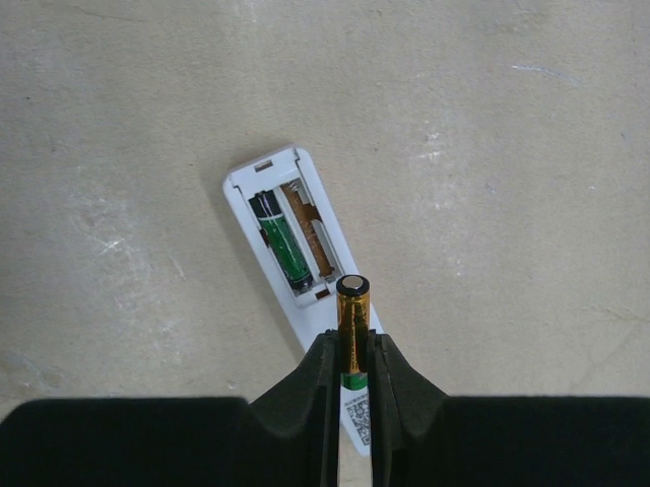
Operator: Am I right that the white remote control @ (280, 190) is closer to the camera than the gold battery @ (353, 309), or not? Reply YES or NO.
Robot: NO
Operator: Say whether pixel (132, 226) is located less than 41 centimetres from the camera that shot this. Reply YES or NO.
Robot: YES
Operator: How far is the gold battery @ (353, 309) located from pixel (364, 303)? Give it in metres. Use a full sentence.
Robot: The 3D distance between the gold battery @ (353, 309) and pixel (364, 303) comes to 0.004 metres.
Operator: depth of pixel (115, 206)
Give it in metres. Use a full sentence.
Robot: Looking through the camera, pixel (115, 206) is about 0.181 metres away.
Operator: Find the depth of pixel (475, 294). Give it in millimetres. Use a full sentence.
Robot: The z-distance from the camera to pixel (475, 294) is 222 millimetres.
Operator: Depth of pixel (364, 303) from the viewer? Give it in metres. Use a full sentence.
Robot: Pixel (364, 303) lies at roughly 0.130 metres from the camera.
